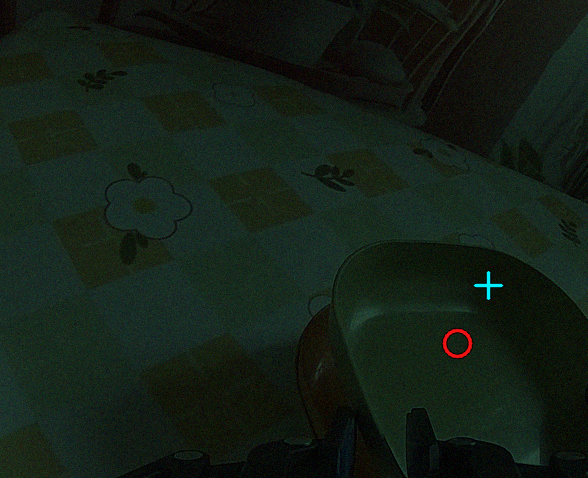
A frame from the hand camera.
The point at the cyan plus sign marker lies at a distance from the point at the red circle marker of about 38 millimeters.
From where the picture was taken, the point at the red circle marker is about 212 millimeters away.
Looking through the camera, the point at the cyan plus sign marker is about 230 millimeters away.
